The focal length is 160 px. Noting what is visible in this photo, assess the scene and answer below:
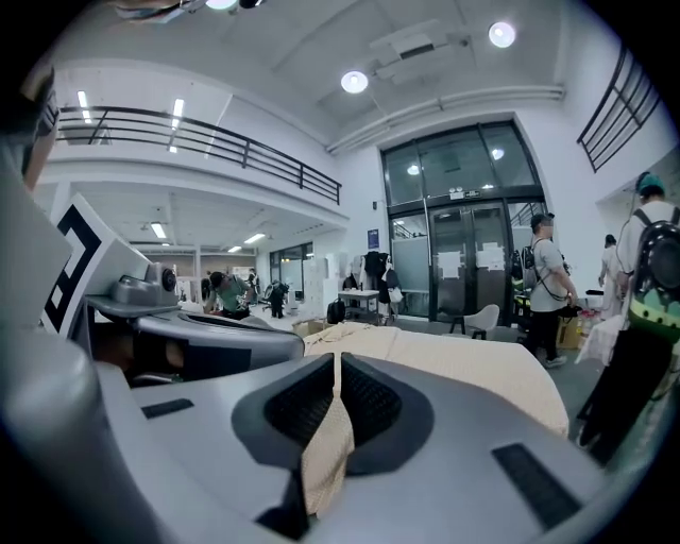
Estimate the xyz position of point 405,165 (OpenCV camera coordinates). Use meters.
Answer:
(1.667, -2.798, 3.383)

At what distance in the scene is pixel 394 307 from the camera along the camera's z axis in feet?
11.795

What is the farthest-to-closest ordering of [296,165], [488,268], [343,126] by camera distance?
[343,126] → [296,165] → [488,268]

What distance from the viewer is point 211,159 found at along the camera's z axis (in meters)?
1.690

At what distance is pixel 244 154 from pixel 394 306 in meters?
4.340

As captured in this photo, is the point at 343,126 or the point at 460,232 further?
the point at 343,126

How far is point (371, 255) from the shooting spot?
3430 mm

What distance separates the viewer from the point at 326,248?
4.656 meters

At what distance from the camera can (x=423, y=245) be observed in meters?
3.302

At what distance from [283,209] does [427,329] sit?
358.4 cm

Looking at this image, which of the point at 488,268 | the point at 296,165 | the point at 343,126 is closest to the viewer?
the point at 488,268

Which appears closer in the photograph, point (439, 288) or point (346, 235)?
point (439, 288)

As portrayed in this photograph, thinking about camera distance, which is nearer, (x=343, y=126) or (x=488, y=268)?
(x=488, y=268)

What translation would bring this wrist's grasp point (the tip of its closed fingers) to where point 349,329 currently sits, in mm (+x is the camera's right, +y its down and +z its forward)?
(73, 297, 911)

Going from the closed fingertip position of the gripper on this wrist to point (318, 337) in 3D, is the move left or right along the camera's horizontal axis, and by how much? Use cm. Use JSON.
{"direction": "left", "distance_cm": 11.5}

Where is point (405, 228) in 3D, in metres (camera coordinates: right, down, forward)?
(1.577, -1.130, 3.564)

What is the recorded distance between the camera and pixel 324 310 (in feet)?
13.603

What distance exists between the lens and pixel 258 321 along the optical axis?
1.208 m

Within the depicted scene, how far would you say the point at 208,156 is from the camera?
1767 mm

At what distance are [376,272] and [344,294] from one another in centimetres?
86.5

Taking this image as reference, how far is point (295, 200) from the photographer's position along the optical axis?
293.3 cm

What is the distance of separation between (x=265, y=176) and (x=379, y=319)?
3518mm

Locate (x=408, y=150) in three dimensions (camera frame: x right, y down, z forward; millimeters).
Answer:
(1769, -3211, 3266)

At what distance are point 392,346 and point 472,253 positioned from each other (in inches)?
123.58

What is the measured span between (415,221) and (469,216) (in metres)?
1.155

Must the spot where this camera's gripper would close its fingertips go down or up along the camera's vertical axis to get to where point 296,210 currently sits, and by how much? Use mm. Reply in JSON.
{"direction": "up", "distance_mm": 1335}

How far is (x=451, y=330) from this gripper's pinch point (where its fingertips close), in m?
1.970
